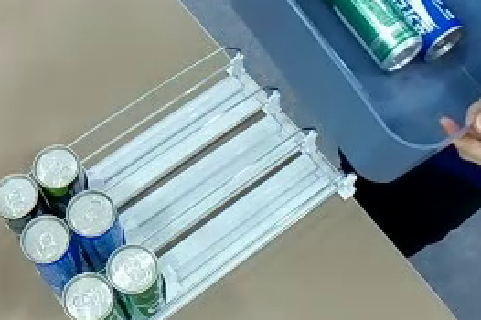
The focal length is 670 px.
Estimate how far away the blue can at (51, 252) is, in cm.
73.1
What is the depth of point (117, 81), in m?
0.923
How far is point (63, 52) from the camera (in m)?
0.948
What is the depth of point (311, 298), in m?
0.780
